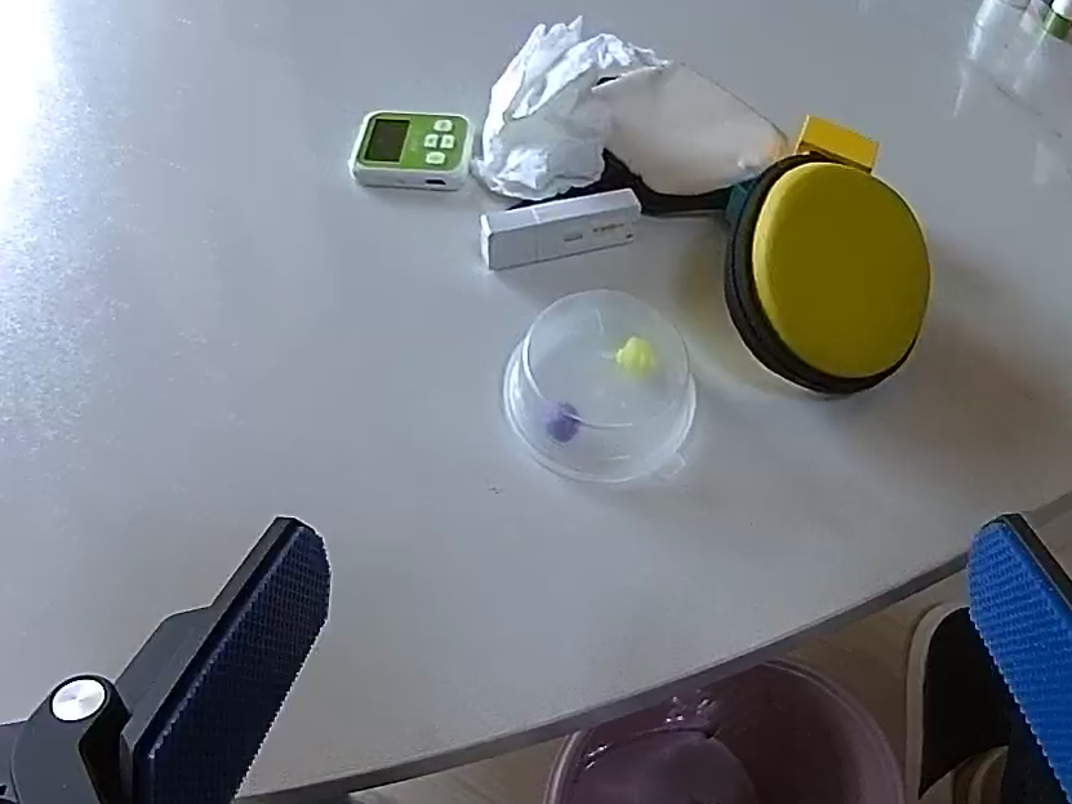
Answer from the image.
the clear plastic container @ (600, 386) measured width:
62mm
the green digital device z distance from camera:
296mm
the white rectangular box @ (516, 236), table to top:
20mm
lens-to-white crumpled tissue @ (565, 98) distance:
273mm
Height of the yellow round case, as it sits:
54mm
